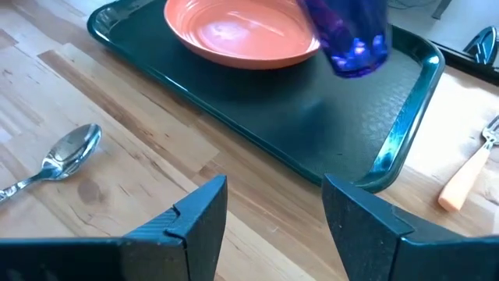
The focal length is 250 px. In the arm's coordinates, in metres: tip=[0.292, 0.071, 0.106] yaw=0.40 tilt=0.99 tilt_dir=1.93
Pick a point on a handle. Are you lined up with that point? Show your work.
Handle: pixel (454, 192)
Where the gripper would land if lowered vertically: (256, 252)
Error right in the image ≈ 0.202 m
Error up in the image ≈ 0.060 m
Image right, in the arm's axes = (cos(yaw), sin(yaw)) = (cos(0.40), sin(0.40)) = (0.921, 0.389)
Image up, in the arm's axes = (-sin(yaw), cos(yaw)) = (-0.389, 0.921)
Move = error right × image right + error up × image up = 0.202 × (0.921, 0.389) + 0.060 × (-0.389, 0.921) = (0.163, 0.134) m
New position = tip + move = (0.292, 0.071) + (0.163, 0.134) = (0.455, 0.205) m
Length of the move = √(0.163² + 0.134²) = 0.211 m
Lined up (within 0.02 m)? 0.211 ≥ 0.02, so no
